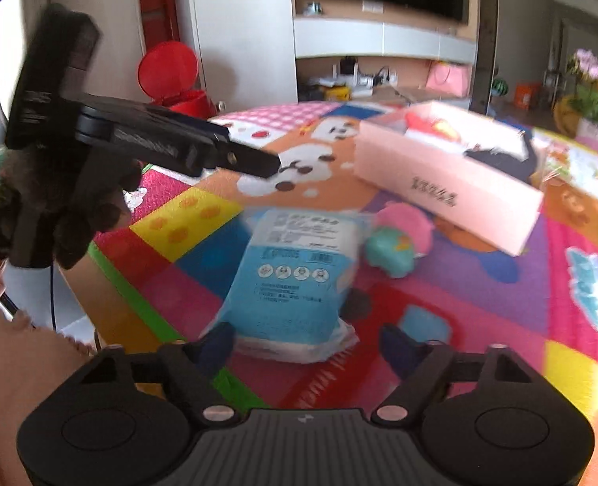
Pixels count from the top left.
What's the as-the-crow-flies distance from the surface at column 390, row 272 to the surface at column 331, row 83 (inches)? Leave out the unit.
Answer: 59.9
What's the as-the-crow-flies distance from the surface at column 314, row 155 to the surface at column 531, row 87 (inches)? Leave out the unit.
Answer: 178.5
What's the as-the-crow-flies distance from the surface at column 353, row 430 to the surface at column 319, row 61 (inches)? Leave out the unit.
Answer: 71.1
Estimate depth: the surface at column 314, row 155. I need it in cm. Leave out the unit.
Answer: 38.2
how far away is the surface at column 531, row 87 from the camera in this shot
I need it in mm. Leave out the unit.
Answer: 2736
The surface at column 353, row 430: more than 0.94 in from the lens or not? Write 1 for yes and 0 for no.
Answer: 1
